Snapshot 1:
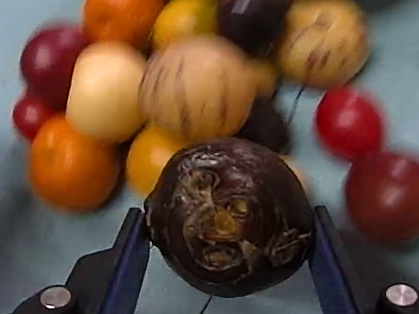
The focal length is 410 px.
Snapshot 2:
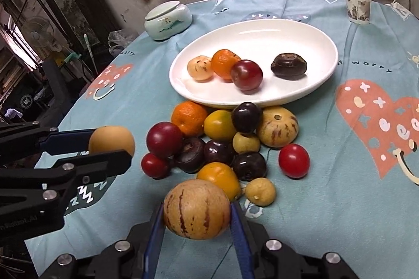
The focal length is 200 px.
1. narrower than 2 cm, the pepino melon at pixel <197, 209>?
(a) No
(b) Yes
(a) No
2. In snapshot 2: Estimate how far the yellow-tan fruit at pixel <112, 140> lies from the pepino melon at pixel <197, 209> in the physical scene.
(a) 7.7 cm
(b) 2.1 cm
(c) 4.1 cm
(a) 7.7 cm
